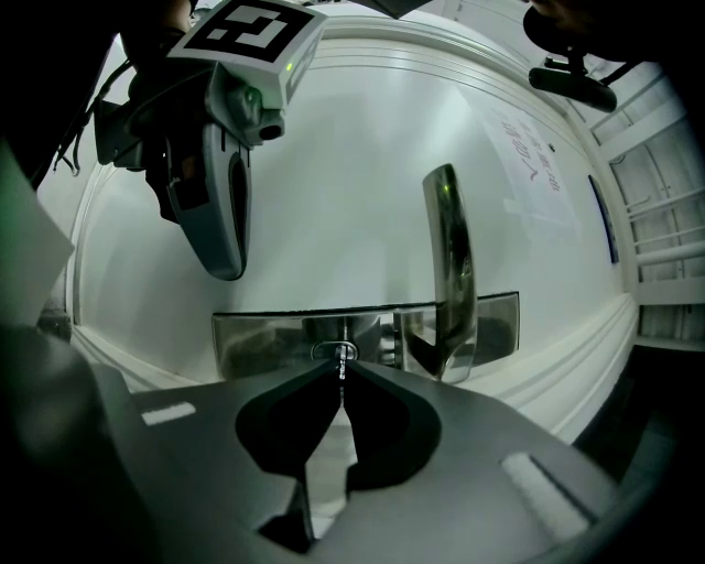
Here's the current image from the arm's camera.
[request] Assess if the door at pixel (353, 186) is at a larger distance from the camera than the metal plate at pixel (258, 337).
[reply] Yes.
[request] Does the camera see the surface at (216, 210) at a greater distance than the lock at pixel (335, 353)?
[reply] No.
[request] Estimate the real-world distance between the door at pixel (353, 186) and the lock at pixel (335, 353). I need it in inches. Digits only.
[reply] 6.2
[request] the camera and the handle at pixel (446, 253) more than 5 in apart?
[reply] No.
[request] What's the distance from my viewpoint to the surface at (474, 383), in inches? Digits only.
[reply] 5.0
[request] Depth reading at the surface at (455, 257), in inches? Digits only.
[reply] 3.2
